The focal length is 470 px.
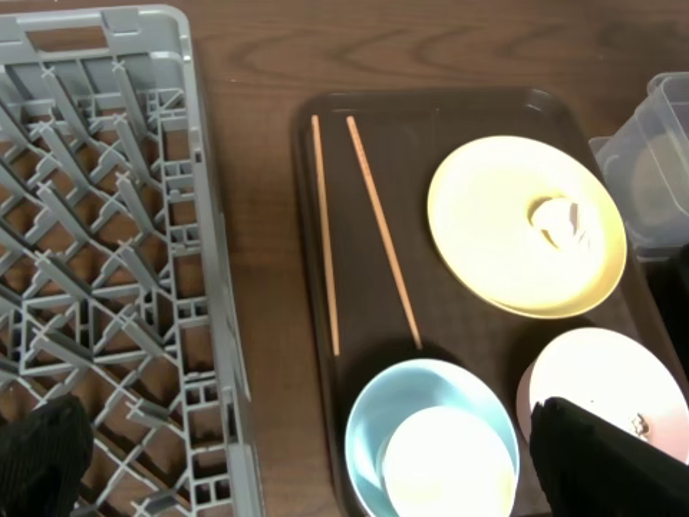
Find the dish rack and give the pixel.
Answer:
[19, 216]

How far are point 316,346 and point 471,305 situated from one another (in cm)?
14.0

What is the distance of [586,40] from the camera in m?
0.578

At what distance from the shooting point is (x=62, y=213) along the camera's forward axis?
1.078 feet

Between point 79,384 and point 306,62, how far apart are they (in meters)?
0.386

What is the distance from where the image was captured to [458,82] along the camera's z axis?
20.60 inches

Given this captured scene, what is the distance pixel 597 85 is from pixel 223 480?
1.837 feet

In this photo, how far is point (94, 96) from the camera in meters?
0.428

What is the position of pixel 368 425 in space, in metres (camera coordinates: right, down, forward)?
(0.015, 0.110, 0.310)

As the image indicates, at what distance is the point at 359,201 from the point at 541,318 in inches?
7.46

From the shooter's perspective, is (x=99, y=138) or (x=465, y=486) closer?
(x=465, y=486)

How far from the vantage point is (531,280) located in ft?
1.405

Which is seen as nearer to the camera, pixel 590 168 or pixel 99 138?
pixel 99 138

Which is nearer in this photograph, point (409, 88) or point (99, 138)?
point (99, 138)

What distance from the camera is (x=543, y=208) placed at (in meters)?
0.440

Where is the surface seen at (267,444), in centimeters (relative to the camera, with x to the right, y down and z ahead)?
(-5.8, 14.0, 34.7)

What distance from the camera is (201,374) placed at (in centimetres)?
34.4

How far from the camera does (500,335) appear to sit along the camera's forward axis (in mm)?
406
